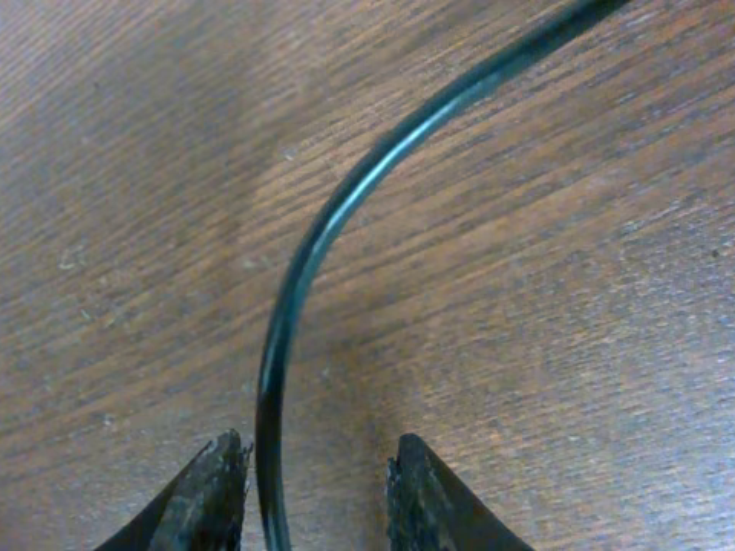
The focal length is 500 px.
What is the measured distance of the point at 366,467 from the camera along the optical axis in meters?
0.118

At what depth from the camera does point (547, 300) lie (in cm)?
11.1

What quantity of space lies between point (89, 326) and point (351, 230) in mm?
85

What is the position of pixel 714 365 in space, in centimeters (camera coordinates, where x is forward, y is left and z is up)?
(10.3, -6.7, -1.8)

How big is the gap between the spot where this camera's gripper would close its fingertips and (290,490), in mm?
35

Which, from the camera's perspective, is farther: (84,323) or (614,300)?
(84,323)

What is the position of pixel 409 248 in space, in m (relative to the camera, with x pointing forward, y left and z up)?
(0.119, -0.010, 0.006)

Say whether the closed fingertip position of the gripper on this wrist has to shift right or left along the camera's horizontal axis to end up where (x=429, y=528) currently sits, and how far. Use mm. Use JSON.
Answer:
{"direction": "right", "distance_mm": 17}

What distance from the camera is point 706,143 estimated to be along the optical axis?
0.106 meters

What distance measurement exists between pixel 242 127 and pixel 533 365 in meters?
0.094

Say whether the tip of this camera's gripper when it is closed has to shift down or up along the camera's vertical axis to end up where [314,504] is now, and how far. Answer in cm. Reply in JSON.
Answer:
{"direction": "down", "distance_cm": 2.1}

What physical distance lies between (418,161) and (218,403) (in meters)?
0.081

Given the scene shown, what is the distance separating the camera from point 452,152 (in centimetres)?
11.9

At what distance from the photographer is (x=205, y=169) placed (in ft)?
0.443

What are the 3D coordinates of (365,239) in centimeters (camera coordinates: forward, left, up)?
(12.2, 0.1, 0.9)

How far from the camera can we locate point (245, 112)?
133 mm

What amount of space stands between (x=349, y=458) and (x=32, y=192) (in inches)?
5.11

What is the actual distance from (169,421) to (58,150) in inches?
3.66

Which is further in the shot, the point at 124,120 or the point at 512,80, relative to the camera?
the point at 124,120

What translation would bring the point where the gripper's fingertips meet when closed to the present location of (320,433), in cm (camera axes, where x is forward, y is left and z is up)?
(2.7, 0.3, -0.4)

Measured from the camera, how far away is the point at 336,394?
12.1 centimetres

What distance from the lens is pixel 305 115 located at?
0.422ft

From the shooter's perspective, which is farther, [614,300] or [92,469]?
[92,469]

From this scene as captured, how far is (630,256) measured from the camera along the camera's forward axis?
0.108 meters

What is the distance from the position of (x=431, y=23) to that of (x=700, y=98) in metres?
0.060
